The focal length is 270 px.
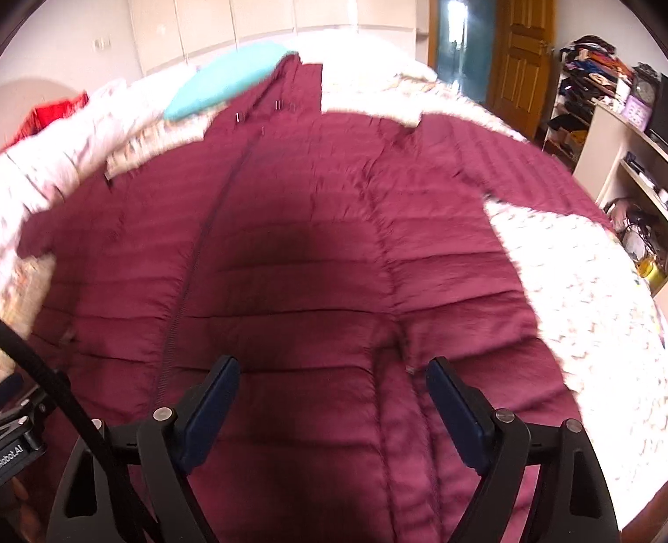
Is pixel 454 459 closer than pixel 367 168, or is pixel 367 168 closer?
pixel 454 459

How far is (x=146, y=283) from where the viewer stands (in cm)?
16.2

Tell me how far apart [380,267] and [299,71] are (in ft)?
1.422

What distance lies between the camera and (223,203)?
0.207m

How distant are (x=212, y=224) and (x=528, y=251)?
25.7 centimetres

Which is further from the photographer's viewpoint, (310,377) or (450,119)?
(450,119)

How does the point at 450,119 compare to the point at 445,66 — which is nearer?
the point at 450,119

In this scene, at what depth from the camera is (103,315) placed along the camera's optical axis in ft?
0.479

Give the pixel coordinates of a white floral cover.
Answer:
[579,298]

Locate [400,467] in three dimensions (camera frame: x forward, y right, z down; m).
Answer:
(0.088, 0.028, 0.081)

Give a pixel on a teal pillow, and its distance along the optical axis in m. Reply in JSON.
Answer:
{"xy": [223, 87], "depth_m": 0.610}

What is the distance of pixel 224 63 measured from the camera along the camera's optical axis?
0.564 metres

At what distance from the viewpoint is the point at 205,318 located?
14.0 centimetres

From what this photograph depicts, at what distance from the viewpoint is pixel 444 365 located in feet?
0.295

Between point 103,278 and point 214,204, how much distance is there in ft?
0.401

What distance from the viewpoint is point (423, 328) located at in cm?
12.9

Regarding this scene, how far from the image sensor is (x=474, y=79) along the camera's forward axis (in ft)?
7.391

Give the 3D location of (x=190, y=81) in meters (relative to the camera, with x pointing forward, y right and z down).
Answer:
(0.559, -0.413, -0.559)

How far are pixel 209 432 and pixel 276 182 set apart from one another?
7.67 inches

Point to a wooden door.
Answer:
(522,43)
